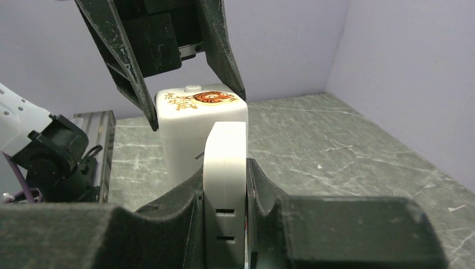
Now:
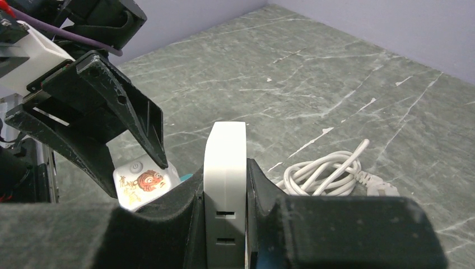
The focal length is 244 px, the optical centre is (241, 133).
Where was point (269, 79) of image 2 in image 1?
[319, 167]
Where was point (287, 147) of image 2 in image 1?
hidden
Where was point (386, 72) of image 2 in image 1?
[438, 193]
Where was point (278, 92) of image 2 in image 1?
[327, 183]
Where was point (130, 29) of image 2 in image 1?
moved
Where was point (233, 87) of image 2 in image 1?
[285, 164]
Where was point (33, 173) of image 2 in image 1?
[89, 194]
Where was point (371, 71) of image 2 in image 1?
[422, 187]
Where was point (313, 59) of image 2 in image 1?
[364, 158]
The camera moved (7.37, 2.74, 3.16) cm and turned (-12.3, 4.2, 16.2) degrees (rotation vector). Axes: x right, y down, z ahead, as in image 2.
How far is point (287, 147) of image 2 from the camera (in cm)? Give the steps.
In image 1: hidden, so can't triangulate
Estimated depth ~ 39.8 cm
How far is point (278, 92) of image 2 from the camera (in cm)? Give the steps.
In image 1: (327, 183)
Lens distortion: small
Corrected for the turn = (327, 183) rotated by (12.3, -4.2, -16.2) degrees = (310, 108)
Disparity in x = 310 - 278 = 32 px
Pixels from centre = 310 - 241 = 69 px
Depth = (focal length * move right - pixels from centre * move ahead) / disparity = (244 * 7.37 - 69 * 3.16) / 32 = (1798.28 - 218.04) / 32 = 1580.24 / 32 = 49.4 cm
